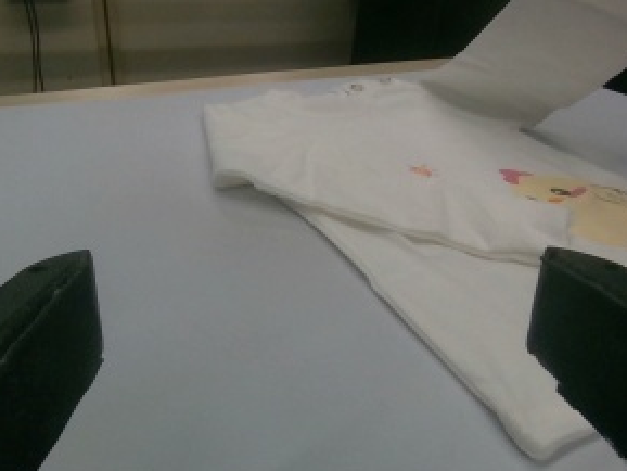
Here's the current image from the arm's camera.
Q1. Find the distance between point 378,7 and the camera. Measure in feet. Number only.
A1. 4.6

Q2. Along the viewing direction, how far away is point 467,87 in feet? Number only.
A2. 1.6

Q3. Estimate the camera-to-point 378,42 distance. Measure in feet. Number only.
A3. 4.7

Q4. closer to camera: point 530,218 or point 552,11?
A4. point 530,218

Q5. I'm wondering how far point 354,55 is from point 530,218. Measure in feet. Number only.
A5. 4.4

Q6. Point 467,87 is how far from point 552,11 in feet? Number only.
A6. 0.3

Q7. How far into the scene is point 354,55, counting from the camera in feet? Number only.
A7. 5.0

